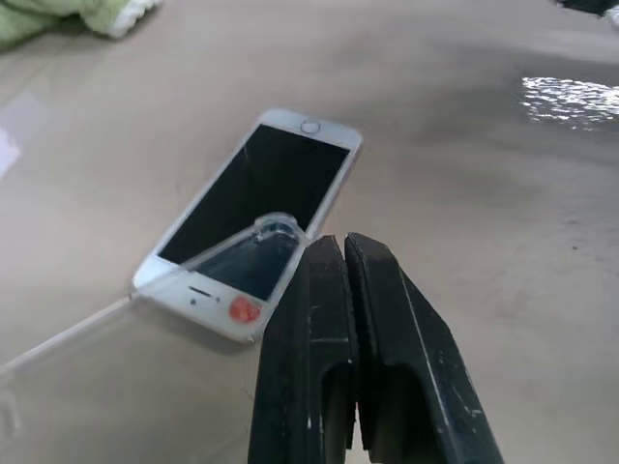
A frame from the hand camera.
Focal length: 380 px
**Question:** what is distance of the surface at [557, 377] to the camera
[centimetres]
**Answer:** 11.9 cm

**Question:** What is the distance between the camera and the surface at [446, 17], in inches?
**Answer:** 10.3 in

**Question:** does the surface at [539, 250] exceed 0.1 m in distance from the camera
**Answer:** yes

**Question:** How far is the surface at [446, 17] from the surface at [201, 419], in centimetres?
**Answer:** 28.4 cm

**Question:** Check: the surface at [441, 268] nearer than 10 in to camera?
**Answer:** yes

